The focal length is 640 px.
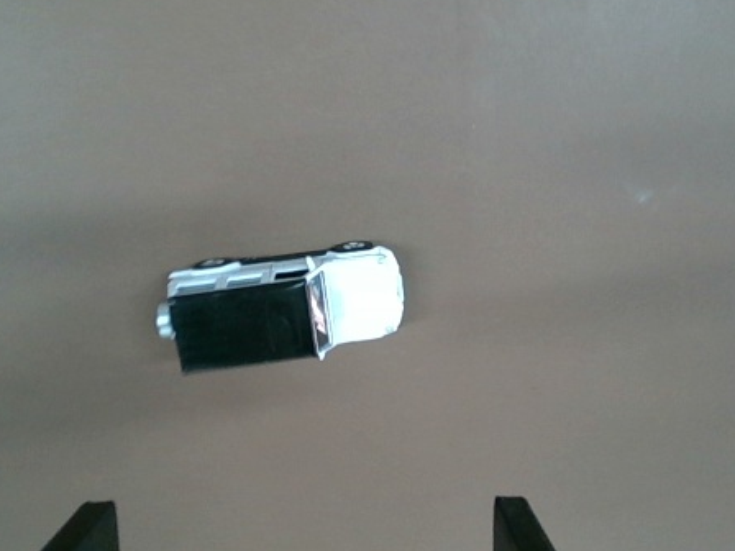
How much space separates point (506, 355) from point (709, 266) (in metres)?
0.133

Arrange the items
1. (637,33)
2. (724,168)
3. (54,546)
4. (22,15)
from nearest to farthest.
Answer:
(54,546) < (22,15) < (637,33) < (724,168)

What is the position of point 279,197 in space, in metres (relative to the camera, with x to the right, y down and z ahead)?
(-0.049, -0.044, 0.356)

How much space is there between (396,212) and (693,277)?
7.34 inches

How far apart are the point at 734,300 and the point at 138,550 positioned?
1.336 feet

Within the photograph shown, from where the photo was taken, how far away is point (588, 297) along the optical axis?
0.386 meters

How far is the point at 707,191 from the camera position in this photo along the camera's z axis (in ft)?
1.229

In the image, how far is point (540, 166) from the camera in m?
0.362

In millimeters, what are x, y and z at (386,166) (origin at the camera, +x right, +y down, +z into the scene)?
(10, -61, 356)

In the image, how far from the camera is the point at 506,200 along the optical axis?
0.366 m

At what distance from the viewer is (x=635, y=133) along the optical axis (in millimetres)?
362

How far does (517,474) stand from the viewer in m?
0.414

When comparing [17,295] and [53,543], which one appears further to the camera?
[17,295]

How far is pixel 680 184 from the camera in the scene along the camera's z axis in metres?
0.372

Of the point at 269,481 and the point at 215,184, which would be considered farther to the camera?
the point at 269,481

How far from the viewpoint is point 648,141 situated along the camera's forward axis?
1.194ft

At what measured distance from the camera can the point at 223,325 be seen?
0.325 metres

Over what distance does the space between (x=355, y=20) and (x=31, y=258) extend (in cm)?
22.2

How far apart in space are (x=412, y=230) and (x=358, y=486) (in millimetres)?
169

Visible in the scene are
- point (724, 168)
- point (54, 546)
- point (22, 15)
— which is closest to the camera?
point (54, 546)

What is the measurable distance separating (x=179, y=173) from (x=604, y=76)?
240 millimetres

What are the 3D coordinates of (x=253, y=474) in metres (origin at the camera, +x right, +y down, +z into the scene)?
(-0.072, 0.126, 0.399)
